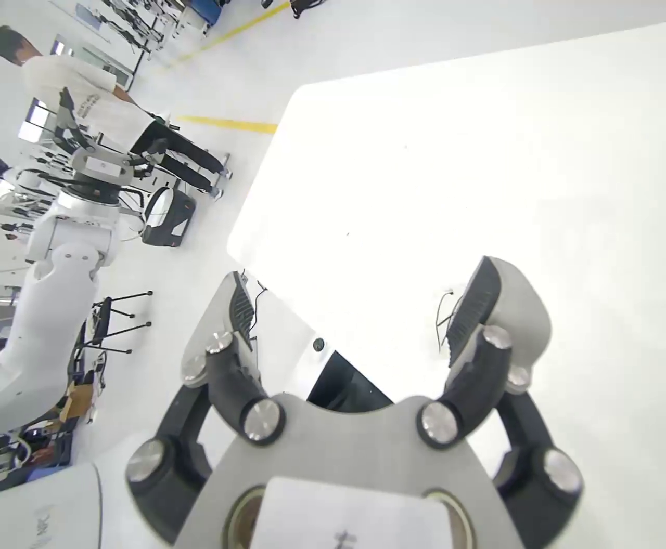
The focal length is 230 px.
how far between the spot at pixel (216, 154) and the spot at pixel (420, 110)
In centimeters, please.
308.8 cm.
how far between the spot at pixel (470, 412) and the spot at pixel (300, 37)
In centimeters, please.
309.0 cm.
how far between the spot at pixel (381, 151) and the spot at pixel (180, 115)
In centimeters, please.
482.7 cm.
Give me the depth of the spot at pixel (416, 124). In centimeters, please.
45.7 cm.
